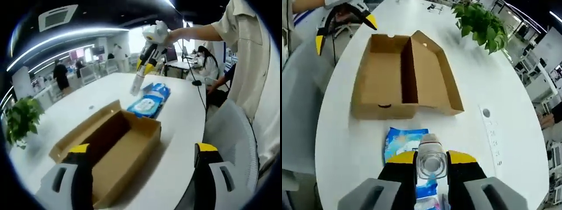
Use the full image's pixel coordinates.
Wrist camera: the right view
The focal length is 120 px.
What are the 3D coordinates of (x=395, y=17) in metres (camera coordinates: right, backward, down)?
(-0.195, -0.638, -0.598)

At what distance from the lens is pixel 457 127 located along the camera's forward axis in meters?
0.360

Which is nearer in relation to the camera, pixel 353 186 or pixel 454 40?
pixel 353 186

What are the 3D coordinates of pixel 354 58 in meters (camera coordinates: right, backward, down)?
(-0.275, -0.388, -0.180)

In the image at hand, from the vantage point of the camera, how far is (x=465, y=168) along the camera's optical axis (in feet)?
0.234

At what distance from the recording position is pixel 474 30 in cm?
46.9

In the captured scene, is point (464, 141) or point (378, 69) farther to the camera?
point (378, 69)

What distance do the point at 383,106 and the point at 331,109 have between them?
190mm

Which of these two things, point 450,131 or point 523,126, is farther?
point 523,126

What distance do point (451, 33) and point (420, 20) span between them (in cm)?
24.8

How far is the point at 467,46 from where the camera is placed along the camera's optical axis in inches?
23.85

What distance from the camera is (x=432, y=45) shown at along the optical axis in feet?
1.451

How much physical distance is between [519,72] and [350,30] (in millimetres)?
4124

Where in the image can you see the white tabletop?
(504, 91)

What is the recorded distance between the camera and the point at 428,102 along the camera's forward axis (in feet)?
0.963

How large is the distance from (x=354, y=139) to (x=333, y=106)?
12.3 cm

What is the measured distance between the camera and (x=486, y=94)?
0.473m

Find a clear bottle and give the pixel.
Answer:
(432,159)

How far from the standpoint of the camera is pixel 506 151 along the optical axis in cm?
35.6
